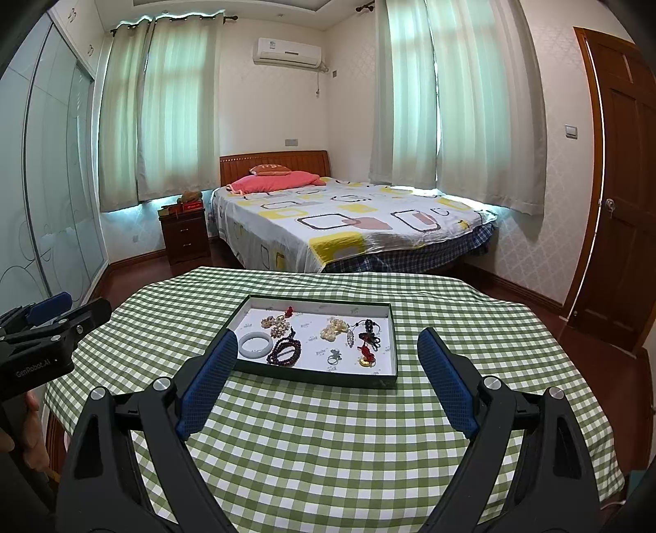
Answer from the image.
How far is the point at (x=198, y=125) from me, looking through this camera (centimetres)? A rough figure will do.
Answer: 207 centimetres.
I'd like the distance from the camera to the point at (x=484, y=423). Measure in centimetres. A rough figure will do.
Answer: 5 centimetres.
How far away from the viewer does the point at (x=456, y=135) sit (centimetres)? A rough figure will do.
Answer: 152 centimetres.
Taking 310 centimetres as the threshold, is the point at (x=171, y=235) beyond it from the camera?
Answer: No.
